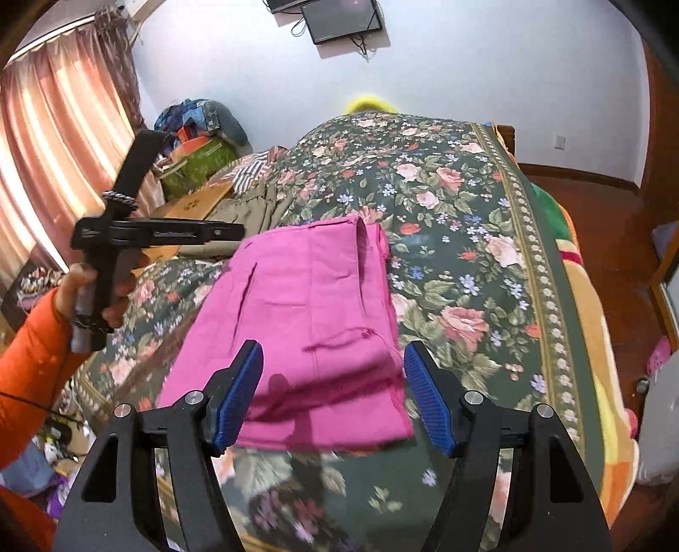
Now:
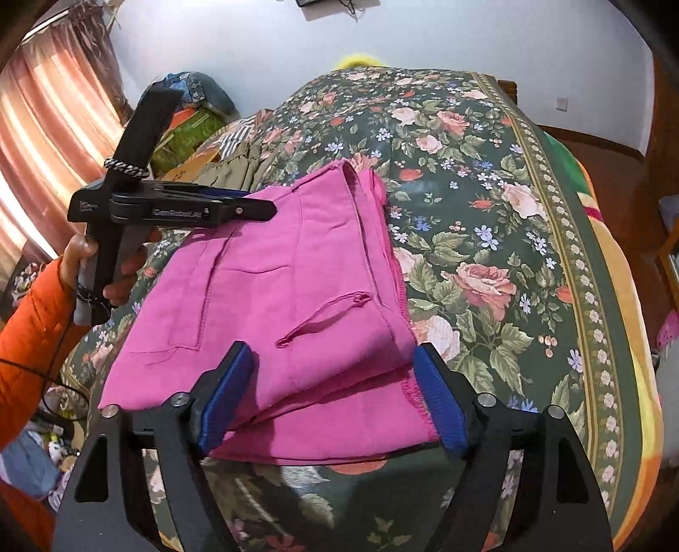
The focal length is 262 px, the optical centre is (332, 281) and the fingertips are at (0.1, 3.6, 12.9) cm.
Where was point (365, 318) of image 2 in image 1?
[364, 346]
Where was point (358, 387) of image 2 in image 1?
[358, 396]
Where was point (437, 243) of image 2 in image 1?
[427, 289]
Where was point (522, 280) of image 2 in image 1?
[495, 319]
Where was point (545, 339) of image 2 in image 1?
[512, 366]
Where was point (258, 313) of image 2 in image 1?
[280, 337]
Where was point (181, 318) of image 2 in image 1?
[218, 341]
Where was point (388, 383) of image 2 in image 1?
[381, 394]
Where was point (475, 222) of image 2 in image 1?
[461, 272]
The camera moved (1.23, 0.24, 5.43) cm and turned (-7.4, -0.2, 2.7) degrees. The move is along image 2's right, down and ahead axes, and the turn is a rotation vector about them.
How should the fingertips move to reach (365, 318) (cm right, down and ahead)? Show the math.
In image 1: (364, 346)
Lens distortion: small
Corrected for the turn = (364, 346) rotated by (7.4, 0.2, -2.7) degrees = (366, 309)
Disparity in y = 309 - 318 = -9 px, too small to triangulate
Depth by eye ≈ 11.1 cm
Right of the camera = (x - centre x) × depth / focal length = (365 - 332) × 11.1 / 262 = 1.4 cm
Down from the camera = (y - centre y) × depth / focal length = (318 - 281) × 11.1 / 262 = 1.6 cm
Offset = (right, down, depth) - fingertips = (1.4, 1.6, 11.1) - (0.1, 3.6, 12.9) = (1.3, -2.0, -1.8) cm
Between the fingers? no
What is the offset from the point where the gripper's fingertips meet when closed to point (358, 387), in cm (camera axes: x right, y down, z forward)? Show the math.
In image 1: (358, 396)
Lens distortion: too large to triangulate
Depth by eye ≈ 11.1 cm
Right of the camera ≈ 1.2 cm
Down from the camera ≈ 4.8 cm
Offset = (right, down, depth) - fingertips = (1.2, 4.8, 11.1) - (0.1, 3.6, 12.9) = (1.1, 1.2, -1.8) cm
Between the fingers? yes
